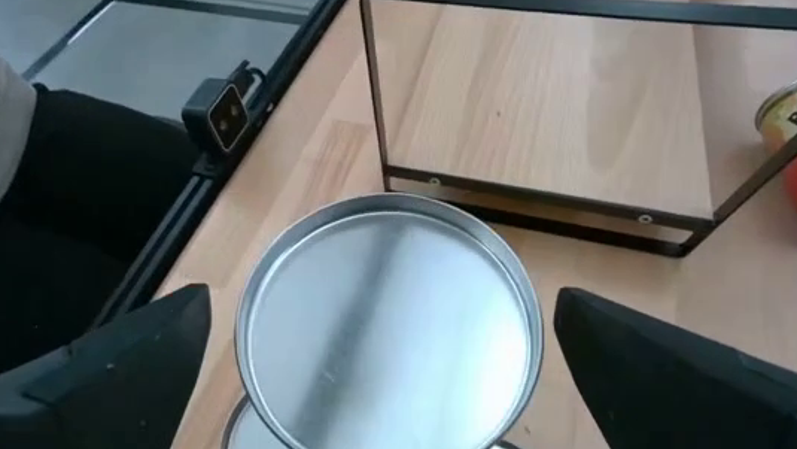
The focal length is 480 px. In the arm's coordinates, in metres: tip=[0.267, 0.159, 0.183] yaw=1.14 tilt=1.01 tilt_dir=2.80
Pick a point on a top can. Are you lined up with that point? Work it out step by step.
Top can: pixel (385, 348)
Spot straight below the gripper: (388, 315)
Error right in the image ≈ -0.001 m
Error up in the image ≈ -0.008 m
Image right, in the arm's axes = (cos(yaw), sin(yaw)) = (cos(1.14), sin(1.14)) = (0.418, 0.909)
Image up, in the arm's axes = (-sin(yaw), cos(yaw)) = (-0.909, 0.418)
Move = error right × image right + error up × image up = -0.001 × (0.418, 0.909) + (-0.008) × (-0.909, 0.418) = (0.007, -0.004) m
Goal = tip + move = (0.267, 0.159) + (0.007, -0.004) = (0.274, 0.155) m
Length of the move = √(0.007² + (-0.004)²) = 0.008 m
Lined up (within 0.02 m)? 0.008 < 0.02, so yes
